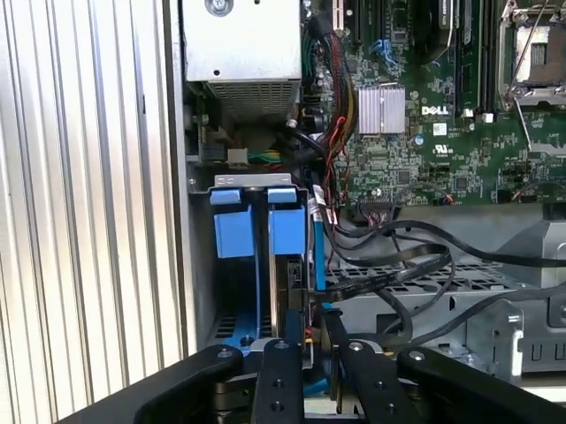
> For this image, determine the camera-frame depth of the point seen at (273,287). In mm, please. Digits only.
215
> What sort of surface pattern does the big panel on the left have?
parallel vertical ridges
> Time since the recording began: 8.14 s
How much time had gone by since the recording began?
8.14 seconds had gone by since the recording began.
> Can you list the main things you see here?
open computer, circuit board, cables, power supply, blue plastic parts, ridged panel, black gripper
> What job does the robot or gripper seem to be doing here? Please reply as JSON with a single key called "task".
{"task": "working inside an open desktop computer"}
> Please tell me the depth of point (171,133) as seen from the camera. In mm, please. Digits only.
186
